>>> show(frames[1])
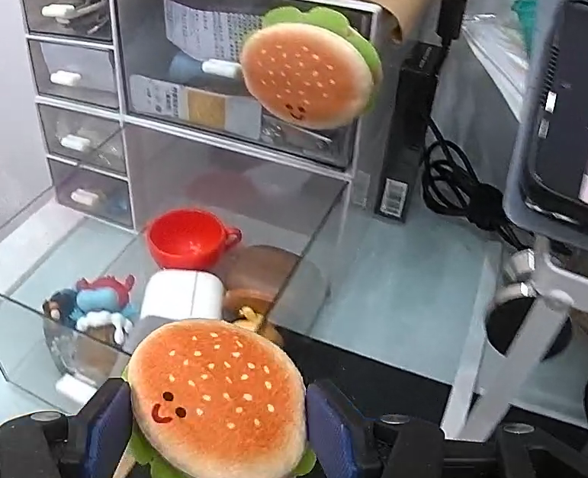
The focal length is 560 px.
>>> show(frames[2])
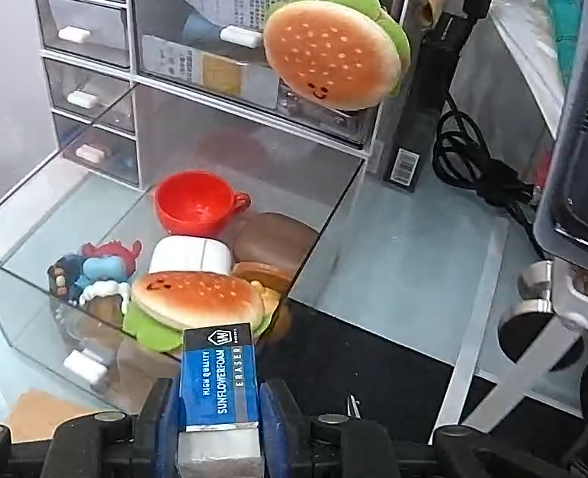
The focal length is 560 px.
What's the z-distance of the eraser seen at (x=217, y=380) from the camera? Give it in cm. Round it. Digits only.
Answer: 13
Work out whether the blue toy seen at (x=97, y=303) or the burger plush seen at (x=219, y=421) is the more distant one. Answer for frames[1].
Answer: blue toy
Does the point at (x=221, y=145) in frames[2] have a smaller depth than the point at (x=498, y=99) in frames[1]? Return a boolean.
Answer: True
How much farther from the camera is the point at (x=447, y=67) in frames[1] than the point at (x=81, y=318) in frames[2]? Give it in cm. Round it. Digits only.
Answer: 19
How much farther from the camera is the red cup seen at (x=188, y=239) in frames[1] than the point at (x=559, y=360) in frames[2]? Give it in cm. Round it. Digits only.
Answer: 16
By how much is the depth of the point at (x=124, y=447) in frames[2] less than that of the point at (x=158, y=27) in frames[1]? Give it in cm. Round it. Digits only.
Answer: 21
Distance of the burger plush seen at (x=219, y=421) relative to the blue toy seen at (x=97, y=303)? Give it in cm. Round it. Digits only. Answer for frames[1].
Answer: 18
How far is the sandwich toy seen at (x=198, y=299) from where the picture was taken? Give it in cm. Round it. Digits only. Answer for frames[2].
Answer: 21
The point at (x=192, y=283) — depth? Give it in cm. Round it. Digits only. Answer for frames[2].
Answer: 22
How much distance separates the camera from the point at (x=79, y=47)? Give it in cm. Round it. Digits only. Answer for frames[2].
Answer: 32
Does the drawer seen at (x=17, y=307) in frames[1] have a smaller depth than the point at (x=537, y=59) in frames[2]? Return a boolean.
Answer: True
